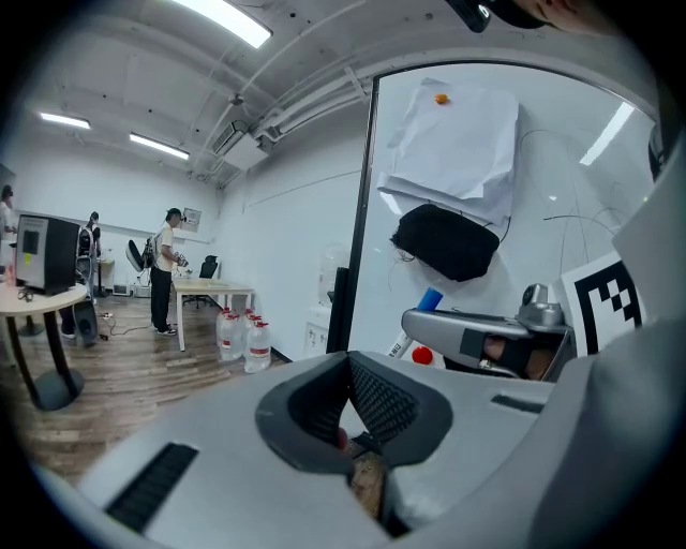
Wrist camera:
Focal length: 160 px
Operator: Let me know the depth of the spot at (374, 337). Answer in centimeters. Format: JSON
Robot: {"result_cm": 25.4}
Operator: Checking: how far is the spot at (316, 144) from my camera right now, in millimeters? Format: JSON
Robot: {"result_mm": 1758}
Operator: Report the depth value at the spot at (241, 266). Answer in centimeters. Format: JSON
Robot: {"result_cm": 241.1}
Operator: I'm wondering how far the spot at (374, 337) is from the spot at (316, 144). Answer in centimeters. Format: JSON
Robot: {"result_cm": 236.6}
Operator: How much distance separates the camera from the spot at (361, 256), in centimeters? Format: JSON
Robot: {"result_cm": 27.8}
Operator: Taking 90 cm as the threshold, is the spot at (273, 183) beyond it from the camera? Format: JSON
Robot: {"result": true}
